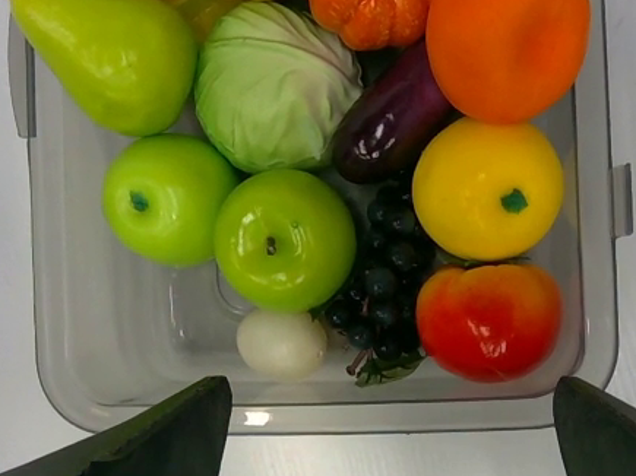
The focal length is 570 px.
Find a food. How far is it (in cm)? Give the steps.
Pixel: (509, 19)
Edges: (427, 42), (587, 42)
Apparent span = 587 - 427 = 160 px
Real span ≈ 7.0 cm
Distance from the camera = focal length * real span / apparent span = 570 * 7.0 / 160 = 24.9 cm
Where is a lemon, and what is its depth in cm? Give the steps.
Pixel: (486, 180)
Edges: (413, 184), (561, 198)
Apparent span = sqrt((561 - 413)^2 + (198 - 184)^2) = 149 px
Real span ≈ 7.6 cm
Distance from the camera = focal length * real span / apparent span = 570 * 7.6 / 149 = 29.1 cm
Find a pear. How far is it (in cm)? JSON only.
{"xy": [119, 48], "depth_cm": 28.5}
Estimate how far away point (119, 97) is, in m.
0.296
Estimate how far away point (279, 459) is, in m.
0.384
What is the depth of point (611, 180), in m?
0.268
